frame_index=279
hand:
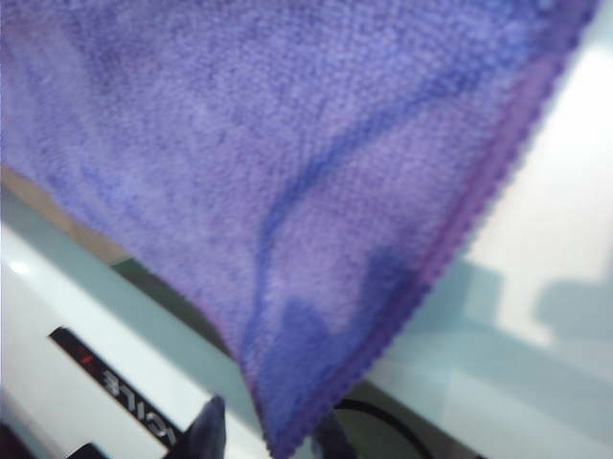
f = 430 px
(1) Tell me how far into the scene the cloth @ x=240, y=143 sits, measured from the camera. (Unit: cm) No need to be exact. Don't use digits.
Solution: ten centimetres
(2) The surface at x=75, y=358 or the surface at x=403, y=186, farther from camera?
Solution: the surface at x=75, y=358
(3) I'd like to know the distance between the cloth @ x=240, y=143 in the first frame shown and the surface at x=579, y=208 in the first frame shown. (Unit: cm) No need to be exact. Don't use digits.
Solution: seven centimetres
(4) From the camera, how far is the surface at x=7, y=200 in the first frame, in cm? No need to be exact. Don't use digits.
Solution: twenty-seven centimetres
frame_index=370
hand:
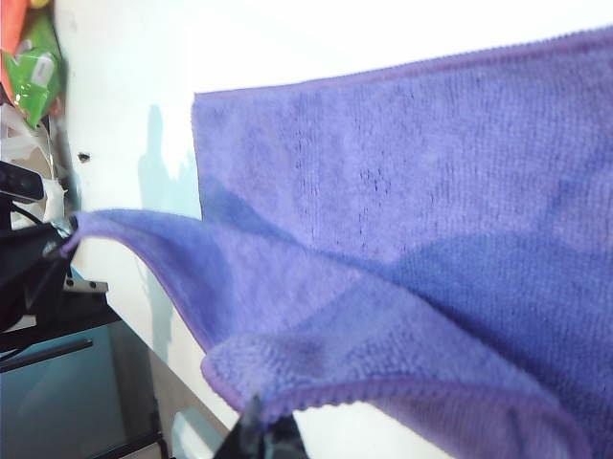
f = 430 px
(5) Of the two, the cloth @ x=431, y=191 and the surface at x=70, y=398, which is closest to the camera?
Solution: the cloth @ x=431, y=191
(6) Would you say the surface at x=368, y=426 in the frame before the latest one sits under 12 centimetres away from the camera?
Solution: no
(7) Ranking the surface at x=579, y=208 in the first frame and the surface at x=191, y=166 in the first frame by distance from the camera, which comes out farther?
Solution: the surface at x=191, y=166 in the first frame
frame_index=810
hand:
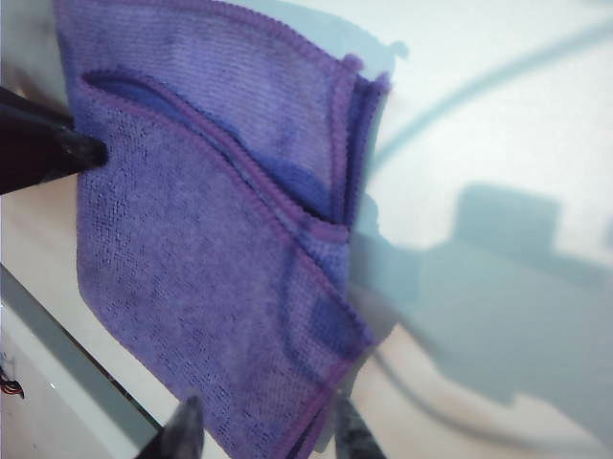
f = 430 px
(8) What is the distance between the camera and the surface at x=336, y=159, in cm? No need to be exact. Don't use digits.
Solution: thirteen centimetres
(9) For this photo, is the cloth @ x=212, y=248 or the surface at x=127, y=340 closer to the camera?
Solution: the cloth @ x=212, y=248
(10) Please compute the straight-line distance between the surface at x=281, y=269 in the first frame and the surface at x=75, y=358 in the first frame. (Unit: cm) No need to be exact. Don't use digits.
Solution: twenty centimetres
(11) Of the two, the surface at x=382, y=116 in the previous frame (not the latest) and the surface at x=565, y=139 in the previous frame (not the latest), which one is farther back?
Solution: the surface at x=382, y=116 in the previous frame (not the latest)
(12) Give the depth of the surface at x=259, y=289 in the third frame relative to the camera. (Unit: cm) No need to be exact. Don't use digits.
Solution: fifteen centimetres
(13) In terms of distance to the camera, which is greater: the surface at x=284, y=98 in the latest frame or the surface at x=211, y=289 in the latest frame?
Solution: the surface at x=211, y=289 in the latest frame
